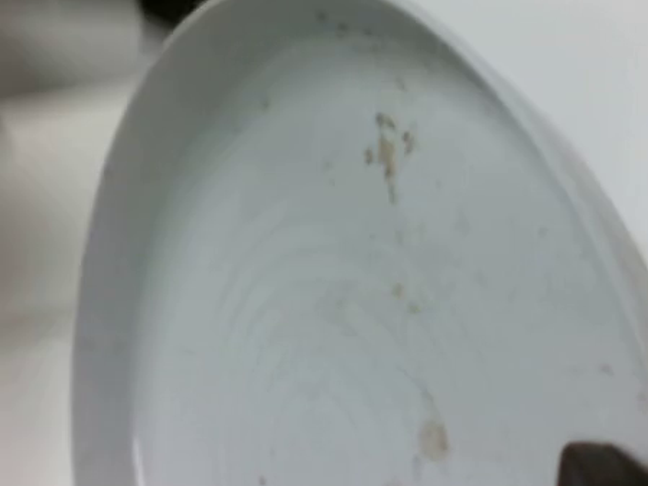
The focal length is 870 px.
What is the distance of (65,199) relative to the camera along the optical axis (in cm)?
85.2

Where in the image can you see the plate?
(355, 342)

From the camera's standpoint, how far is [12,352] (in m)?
0.67

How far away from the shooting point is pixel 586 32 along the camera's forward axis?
747 mm

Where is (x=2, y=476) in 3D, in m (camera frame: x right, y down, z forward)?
(-0.206, 0.150, 0.555)

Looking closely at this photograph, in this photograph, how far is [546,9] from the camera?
785mm

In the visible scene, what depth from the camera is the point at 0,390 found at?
0.63 meters

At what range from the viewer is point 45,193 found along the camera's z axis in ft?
2.84

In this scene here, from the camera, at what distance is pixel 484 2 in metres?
0.86

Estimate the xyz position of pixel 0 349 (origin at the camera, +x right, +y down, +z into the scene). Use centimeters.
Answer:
(-24.8, 8.2, 67.0)

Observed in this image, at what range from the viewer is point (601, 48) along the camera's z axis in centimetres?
73.5
